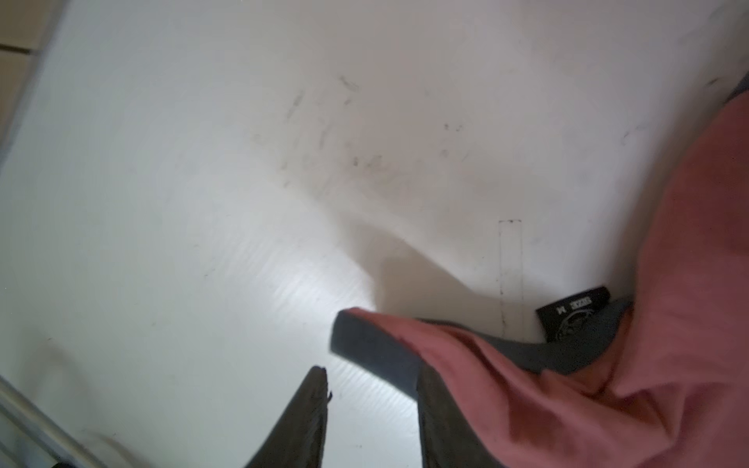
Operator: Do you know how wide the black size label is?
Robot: 1.7cm
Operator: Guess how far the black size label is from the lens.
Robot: 14.7cm
